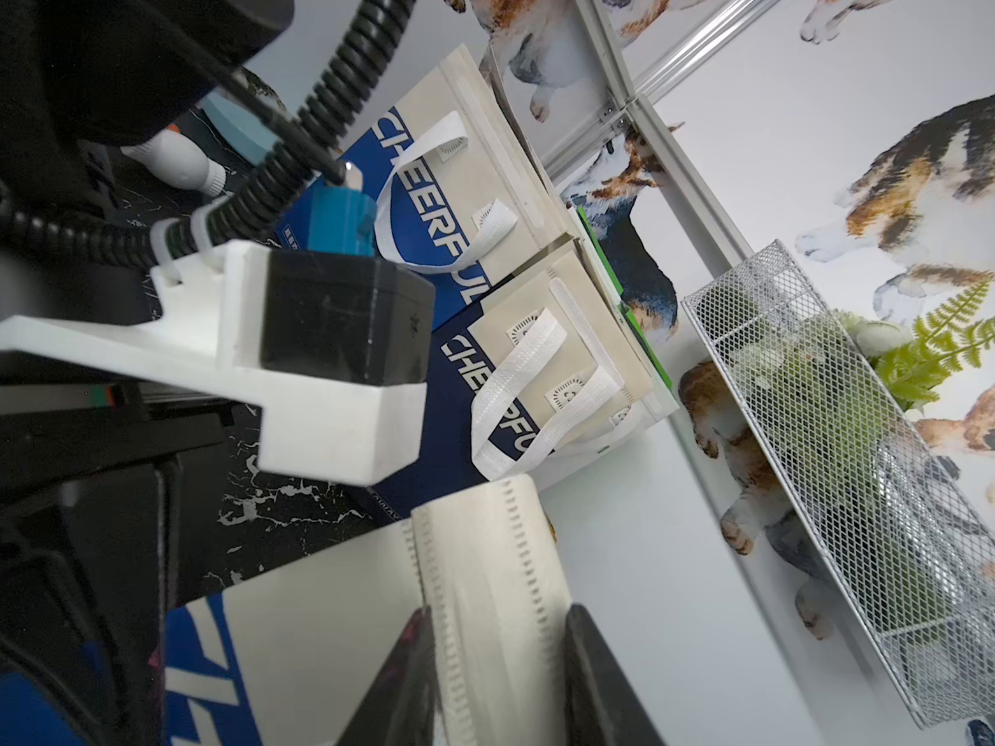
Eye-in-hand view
> On which side of the bag at (471,215) does the gripper appear in the picture, right or left?
Right.
> Sideways direction to move the gripper toward the white handle strap at (445,135)?
Left.
> What's the vertical direction in the image for the gripper to retreat from the white handle strap at (445,135)?
Down.
